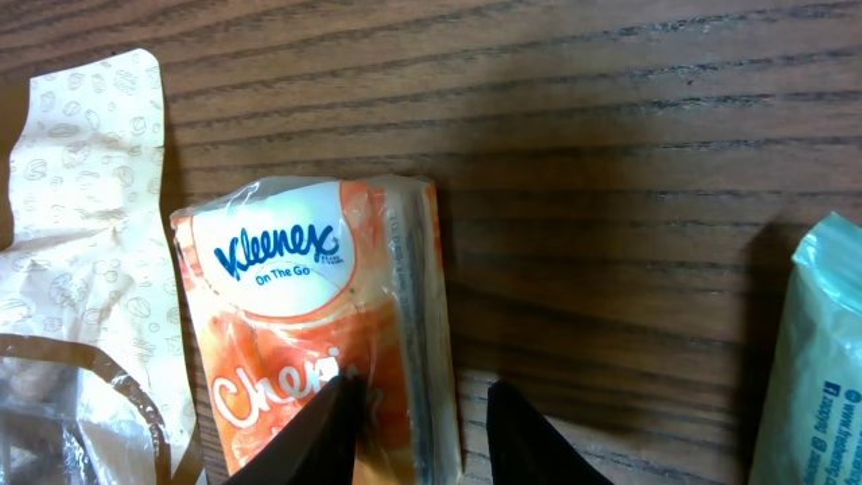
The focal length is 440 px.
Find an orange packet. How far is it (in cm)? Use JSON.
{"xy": [313, 264], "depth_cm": 8.7}
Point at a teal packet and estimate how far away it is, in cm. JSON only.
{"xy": [810, 439], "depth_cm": 6.5}
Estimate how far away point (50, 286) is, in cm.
11.1
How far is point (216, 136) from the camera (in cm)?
11.3
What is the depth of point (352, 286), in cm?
8.6
